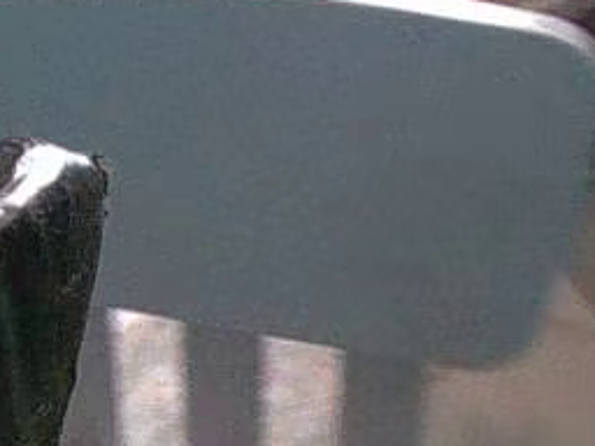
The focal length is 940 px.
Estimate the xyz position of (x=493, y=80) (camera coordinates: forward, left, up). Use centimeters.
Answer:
(39.3, -8.3, 6.1)

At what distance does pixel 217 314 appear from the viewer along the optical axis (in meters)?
0.487

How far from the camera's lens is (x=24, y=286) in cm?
8.1

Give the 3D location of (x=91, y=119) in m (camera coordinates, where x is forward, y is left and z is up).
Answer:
(0.452, 0.097, 0.050)

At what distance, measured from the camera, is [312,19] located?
1.323 feet

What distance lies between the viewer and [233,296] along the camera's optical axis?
1.570 ft

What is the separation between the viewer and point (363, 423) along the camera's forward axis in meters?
0.505

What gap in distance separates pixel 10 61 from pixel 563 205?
26.5 cm

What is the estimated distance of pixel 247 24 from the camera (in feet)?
1.352

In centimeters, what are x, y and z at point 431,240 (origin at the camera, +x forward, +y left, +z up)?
(43.3, -6.2, -0.7)

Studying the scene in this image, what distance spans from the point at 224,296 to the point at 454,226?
4.88 inches

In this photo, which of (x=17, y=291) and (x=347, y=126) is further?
(x=347, y=126)

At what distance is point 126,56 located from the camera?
0.433 meters

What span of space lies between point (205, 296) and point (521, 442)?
58.7 centimetres

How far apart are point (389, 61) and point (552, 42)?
6.9 centimetres

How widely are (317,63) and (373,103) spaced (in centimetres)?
3.0

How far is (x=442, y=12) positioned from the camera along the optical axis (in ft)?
1.278

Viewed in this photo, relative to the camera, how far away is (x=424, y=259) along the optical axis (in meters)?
0.439

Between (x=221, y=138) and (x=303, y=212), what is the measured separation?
51mm

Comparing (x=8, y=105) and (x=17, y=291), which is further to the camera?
(x=8, y=105)

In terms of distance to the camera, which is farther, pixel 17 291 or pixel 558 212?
pixel 558 212
